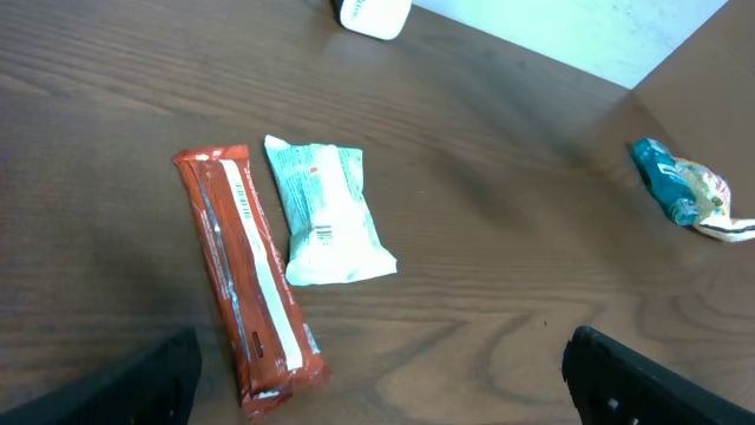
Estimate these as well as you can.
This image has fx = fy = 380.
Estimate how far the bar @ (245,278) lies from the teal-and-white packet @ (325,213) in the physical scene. I'd say 0.064 m.
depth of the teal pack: It's about 0.617 m away.
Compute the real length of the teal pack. It comes to about 0.170 m.
